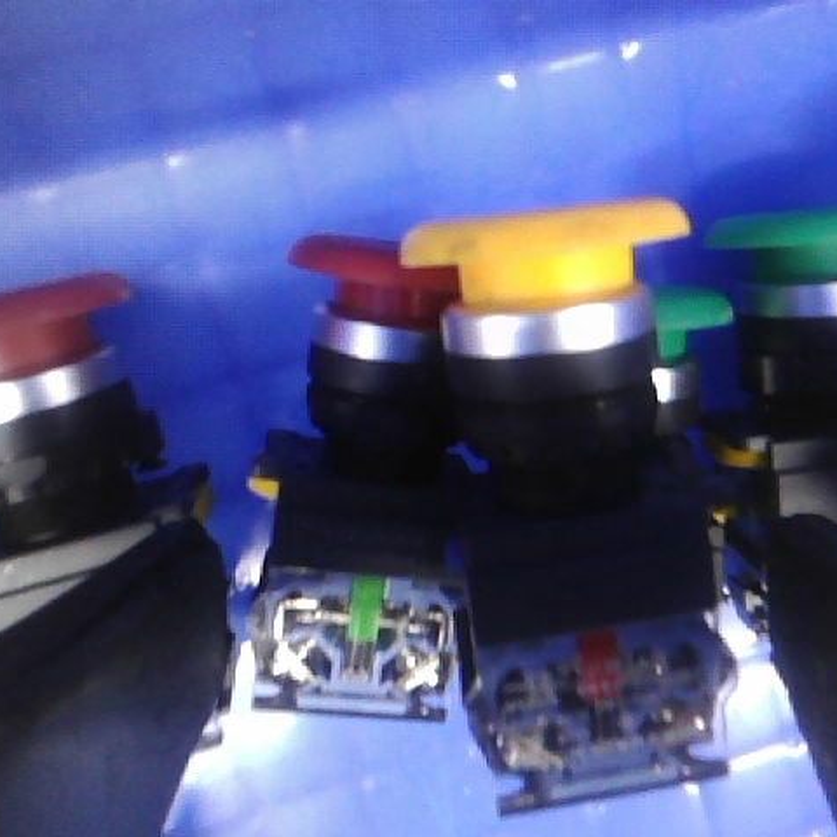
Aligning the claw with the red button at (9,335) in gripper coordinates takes 6.9 cm left and 3.4 cm up.
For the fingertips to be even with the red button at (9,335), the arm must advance 2.3 cm.
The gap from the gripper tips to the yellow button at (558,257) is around 5.1 cm.
